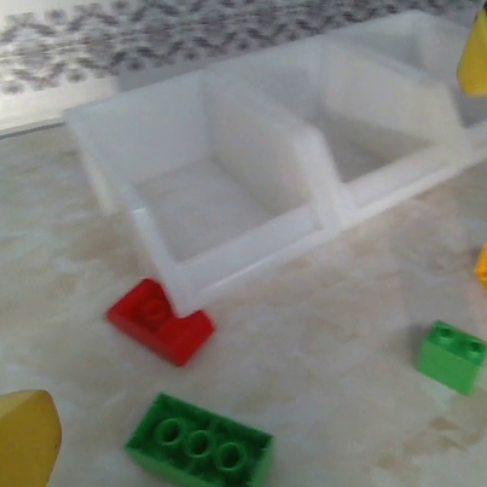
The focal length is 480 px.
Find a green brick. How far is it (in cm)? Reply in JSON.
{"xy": [206, 452], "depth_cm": 22.6}
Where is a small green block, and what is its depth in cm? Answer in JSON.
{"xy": [452, 357], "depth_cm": 24.6}
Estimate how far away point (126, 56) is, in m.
0.484
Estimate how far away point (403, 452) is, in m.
0.237
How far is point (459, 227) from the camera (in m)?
0.359
